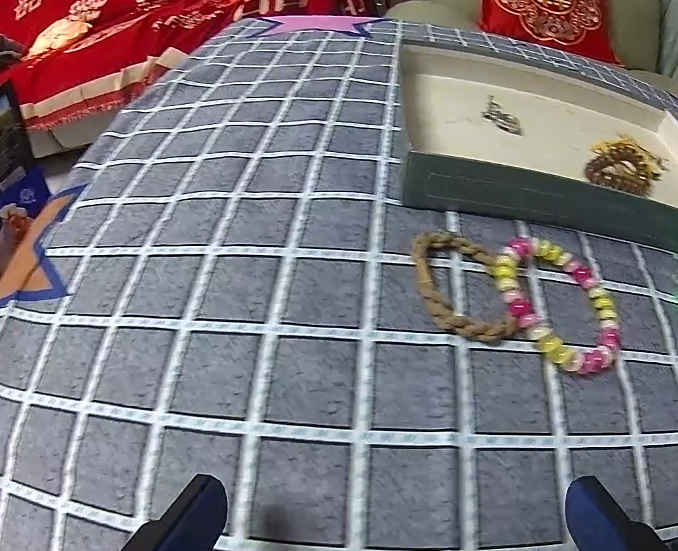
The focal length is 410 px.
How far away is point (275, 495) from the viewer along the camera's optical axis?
0.124m

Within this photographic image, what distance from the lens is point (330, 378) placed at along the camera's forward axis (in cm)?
15.3

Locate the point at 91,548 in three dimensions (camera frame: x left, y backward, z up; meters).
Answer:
(0.098, -0.108, -0.093)

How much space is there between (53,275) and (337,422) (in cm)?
18.1

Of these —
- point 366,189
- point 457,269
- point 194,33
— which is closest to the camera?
point 457,269

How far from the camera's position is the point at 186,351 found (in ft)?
0.533

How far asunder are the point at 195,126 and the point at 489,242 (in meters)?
0.228

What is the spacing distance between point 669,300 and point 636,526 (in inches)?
6.99

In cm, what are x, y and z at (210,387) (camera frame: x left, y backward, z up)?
(5.1, -15.1, -4.2)

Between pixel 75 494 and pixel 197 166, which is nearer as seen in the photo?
pixel 75 494

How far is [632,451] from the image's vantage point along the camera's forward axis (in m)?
0.126

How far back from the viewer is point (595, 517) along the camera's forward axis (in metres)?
0.070

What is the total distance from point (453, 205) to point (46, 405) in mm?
223

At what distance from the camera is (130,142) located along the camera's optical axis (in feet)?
0.920

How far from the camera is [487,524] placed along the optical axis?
114 mm

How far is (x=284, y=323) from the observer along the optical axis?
17.0cm

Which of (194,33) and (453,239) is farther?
(194,33)

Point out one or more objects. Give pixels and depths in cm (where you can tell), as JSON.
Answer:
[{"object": "green-walled tray", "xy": [524, 191], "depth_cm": 19.7}, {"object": "braided brown bracelet", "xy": [457, 299]}, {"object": "silver pendant", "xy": [502, 117], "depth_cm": 28.2}, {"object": "pink-yellow bead bracelet", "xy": [558, 304]}]
